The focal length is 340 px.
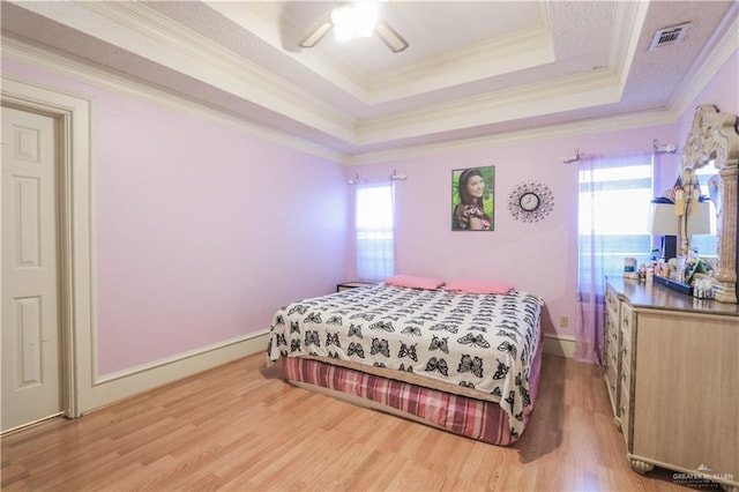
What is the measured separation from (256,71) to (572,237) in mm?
3386

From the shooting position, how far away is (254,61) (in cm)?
279

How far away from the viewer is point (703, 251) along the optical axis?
221cm

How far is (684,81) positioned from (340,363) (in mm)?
3314

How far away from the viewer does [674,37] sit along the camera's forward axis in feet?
6.45

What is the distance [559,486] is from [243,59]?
138 inches

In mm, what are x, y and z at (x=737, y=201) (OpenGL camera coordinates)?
(1935, 234, -1794)

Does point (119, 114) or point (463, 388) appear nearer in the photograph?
point (463, 388)

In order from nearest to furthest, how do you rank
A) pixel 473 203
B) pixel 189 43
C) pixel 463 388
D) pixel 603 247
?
pixel 463 388
pixel 189 43
pixel 603 247
pixel 473 203

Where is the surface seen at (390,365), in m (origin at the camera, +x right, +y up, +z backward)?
(0.15, -0.82, -2.35)

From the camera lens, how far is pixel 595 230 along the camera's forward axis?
3303 millimetres

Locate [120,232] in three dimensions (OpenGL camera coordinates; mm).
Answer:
(-1844, 98, -2527)

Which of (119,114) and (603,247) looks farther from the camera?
(603,247)

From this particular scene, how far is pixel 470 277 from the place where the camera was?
13.2 feet

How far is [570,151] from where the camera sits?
3482 millimetres

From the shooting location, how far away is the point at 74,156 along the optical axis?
7.49 ft

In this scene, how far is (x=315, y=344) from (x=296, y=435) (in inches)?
26.9

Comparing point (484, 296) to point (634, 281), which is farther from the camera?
point (484, 296)

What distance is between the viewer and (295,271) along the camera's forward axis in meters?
4.06

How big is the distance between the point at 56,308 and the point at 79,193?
31.5 inches

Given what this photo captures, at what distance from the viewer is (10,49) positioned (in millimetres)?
2020

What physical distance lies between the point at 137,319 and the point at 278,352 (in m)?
1.10

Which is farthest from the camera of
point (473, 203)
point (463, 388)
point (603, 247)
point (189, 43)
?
point (473, 203)
